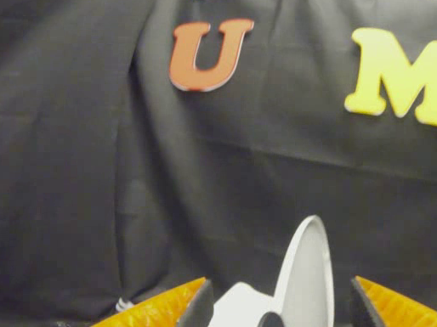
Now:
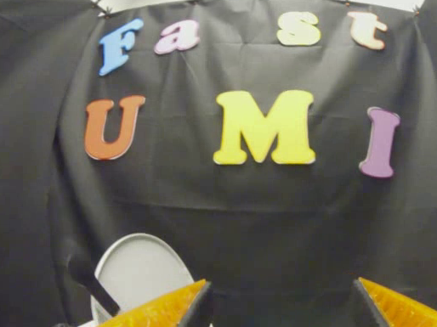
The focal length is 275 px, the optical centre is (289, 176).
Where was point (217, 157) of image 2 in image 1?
[349, 102]
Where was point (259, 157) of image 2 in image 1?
[400, 110]
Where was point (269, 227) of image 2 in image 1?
[395, 193]
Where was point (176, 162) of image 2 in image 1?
[291, 102]
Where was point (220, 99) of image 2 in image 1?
[356, 35]
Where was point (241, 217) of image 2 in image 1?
[366, 178]
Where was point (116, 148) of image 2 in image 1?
[212, 77]
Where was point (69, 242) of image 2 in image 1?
[138, 186]
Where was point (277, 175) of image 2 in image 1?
[416, 135]
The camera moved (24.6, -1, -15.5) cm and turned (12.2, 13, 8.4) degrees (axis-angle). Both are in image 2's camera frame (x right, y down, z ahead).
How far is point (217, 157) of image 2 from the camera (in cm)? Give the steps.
Match in image 1: (349, 102)
Lens distortion: too large to triangulate
Estimated depth ≈ 105.4 cm
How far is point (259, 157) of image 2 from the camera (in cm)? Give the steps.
Match in image 1: (400, 110)
Lens distortion: too large to triangulate
Estimated depth ≈ 105.2 cm
